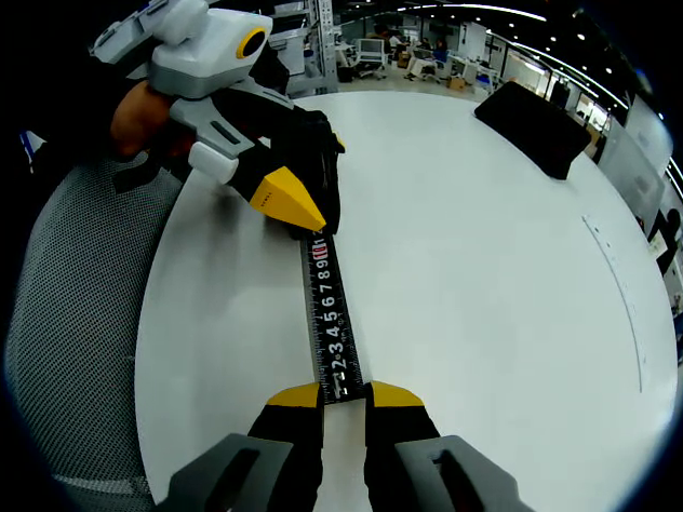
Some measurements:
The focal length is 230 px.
Report the depth value at the point at 505,366. Reply in plain English. Answer: The estimated depth of the point at 505,366 from the camera is 0.111 meters.
Tell me which of the blade at 326,320 and the point at 532,260 is more distant from the lens. Reply in plain English. Answer: Between the point at 532,260 and the blade at 326,320, the one that lies farther from the camera is the point at 532,260.
So is the point at 211,278 further from the camera than 0.26 meters, would you say? Answer yes or no. Answer: No.
Depth to the point at 191,224, please. Reply in plain English. Answer: The distance from the camera to the point at 191,224 is 0.215 meters.
